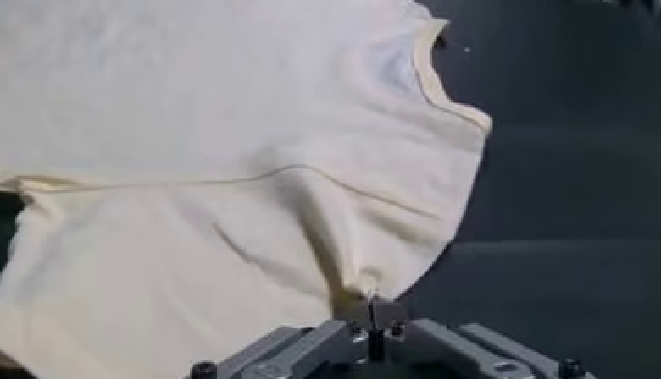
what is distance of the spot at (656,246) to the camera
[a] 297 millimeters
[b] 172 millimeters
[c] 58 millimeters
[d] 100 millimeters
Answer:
[a]
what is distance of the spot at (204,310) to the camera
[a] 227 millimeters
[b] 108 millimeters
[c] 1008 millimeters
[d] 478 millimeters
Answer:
[a]
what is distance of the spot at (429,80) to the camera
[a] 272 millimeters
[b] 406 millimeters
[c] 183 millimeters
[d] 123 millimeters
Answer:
[b]
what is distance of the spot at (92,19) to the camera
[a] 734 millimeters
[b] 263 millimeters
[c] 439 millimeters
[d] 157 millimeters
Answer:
[c]
